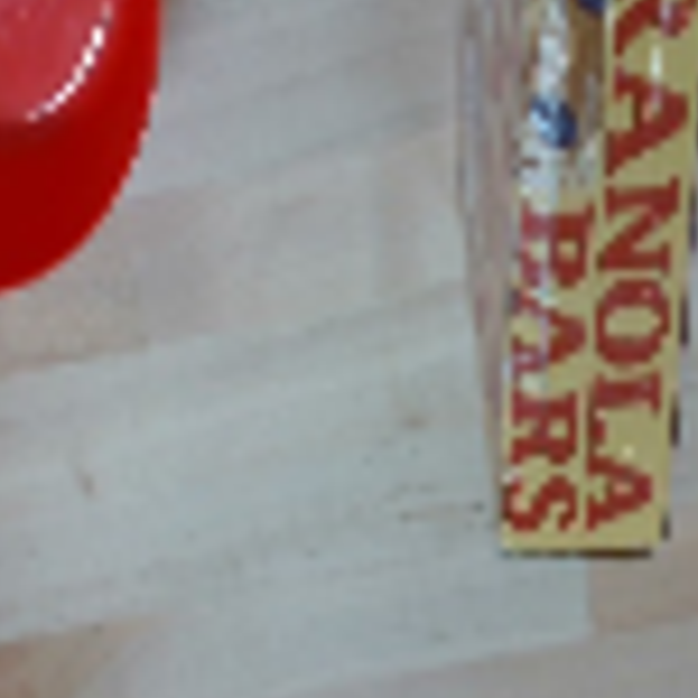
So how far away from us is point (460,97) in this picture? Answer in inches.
12.9 in
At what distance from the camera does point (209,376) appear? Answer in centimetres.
36.6 cm
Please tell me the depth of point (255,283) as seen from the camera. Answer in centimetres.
35.7 cm
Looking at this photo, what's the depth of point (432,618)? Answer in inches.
15.5 in
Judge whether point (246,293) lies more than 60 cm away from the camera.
No
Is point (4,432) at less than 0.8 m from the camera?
Yes
